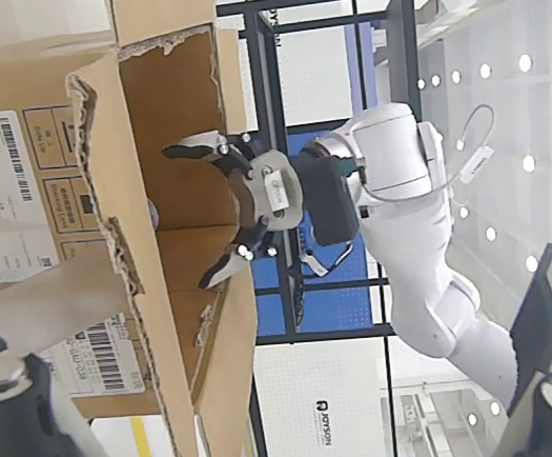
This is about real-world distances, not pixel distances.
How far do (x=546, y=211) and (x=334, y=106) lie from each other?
372.7cm

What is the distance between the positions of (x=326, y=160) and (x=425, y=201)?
184 mm

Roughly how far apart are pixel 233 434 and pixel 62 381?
6.38 inches

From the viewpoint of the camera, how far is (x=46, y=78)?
25.3 cm

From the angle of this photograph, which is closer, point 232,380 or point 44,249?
point 44,249

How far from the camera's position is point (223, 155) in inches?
17.76

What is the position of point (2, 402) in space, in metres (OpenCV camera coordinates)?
(-0.041, 0.026, 0.075)

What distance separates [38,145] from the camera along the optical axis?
267mm

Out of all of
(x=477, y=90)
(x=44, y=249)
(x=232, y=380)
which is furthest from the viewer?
(x=477, y=90)

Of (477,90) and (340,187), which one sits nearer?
(340,187)

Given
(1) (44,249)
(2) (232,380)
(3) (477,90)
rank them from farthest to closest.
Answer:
1. (3) (477,90)
2. (2) (232,380)
3. (1) (44,249)

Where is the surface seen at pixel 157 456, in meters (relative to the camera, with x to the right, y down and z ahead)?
(-0.504, 0.965, 2.138)

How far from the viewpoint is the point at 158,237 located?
0.601 meters

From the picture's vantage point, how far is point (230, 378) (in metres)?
0.447

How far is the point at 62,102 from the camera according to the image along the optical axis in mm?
258

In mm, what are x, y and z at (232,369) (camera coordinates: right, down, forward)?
(-39, 127, 458)

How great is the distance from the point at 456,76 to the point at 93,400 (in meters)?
7.508

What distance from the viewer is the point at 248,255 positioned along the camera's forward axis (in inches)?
18.36

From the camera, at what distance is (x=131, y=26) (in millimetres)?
277

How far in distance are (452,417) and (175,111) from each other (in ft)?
18.645

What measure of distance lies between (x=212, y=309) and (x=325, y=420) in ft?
11.566

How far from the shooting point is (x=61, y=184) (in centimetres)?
27.6

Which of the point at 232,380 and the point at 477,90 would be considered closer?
the point at 232,380
